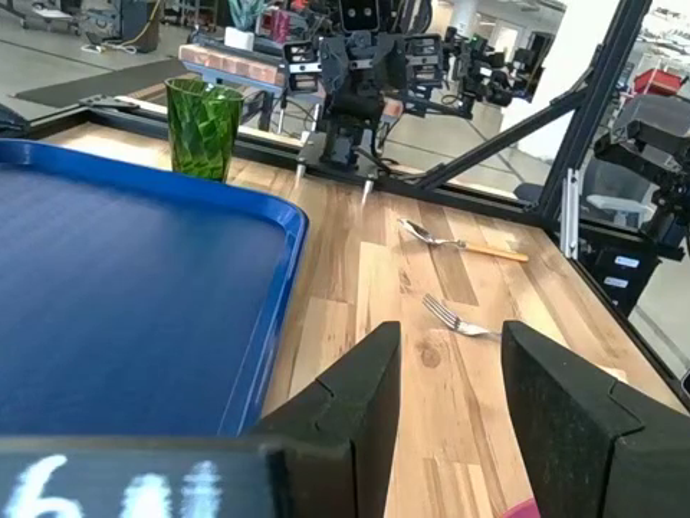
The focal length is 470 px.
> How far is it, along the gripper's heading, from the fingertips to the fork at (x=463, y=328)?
30.8 centimetres.
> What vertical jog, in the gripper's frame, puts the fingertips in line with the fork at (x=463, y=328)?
Down 15.9 centimetres.
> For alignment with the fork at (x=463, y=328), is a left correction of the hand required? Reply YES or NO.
NO.
